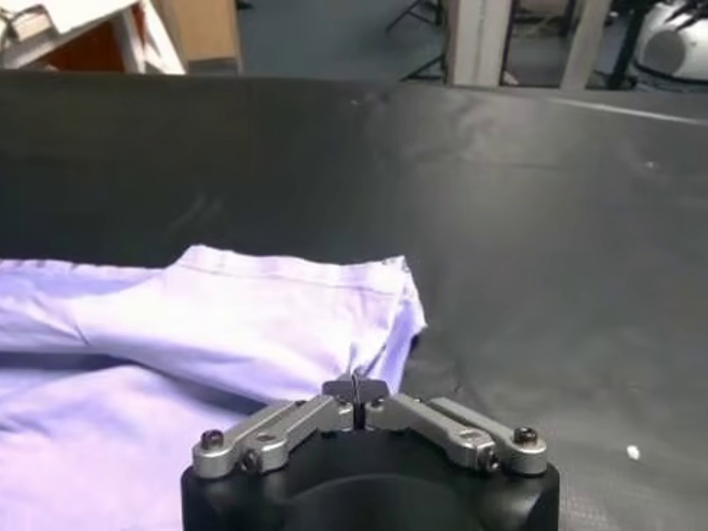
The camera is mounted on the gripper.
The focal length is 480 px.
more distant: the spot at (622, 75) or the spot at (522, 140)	spot at (622, 75)
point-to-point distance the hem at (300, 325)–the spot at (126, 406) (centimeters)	10.6
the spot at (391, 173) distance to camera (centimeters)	41.6
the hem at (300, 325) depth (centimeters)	26.7
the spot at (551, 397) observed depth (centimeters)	25.6
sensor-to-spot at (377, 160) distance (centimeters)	43.2
